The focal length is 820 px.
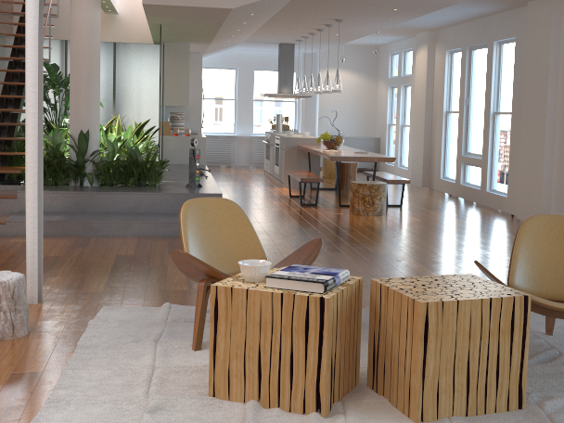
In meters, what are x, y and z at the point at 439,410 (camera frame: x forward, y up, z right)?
(3.48, -0.84, 0.66)

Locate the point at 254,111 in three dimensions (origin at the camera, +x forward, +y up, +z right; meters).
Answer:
(18.28, 2.22, -0.61)

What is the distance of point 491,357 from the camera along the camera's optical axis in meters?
3.53

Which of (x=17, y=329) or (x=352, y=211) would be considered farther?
(x=352, y=211)

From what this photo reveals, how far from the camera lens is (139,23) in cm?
1325

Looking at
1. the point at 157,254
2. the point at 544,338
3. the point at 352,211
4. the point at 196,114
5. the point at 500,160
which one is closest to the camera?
the point at 544,338

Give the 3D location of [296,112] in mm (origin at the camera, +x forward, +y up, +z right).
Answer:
(18380, 2217, 324)

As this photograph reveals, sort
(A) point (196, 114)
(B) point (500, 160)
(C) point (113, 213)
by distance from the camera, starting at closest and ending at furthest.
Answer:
(C) point (113, 213) < (B) point (500, 160) < (A) point (196, 114)

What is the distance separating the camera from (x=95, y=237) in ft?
26.5

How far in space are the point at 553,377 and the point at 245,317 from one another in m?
1.63

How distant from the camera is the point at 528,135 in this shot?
9.97m

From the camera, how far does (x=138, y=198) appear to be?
8.73 metres

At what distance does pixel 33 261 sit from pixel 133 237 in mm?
2812

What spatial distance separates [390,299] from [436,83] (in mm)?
10779

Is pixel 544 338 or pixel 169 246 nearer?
pixel 544 338

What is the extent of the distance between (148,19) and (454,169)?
5.91 m

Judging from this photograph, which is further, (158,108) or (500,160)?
(158,108)

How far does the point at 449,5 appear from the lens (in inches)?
361

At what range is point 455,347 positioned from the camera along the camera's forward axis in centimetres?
347

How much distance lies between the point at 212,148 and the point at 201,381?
14448mm

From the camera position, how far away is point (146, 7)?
8.33 metres

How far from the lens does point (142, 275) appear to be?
631 cm

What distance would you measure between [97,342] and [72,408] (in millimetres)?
952
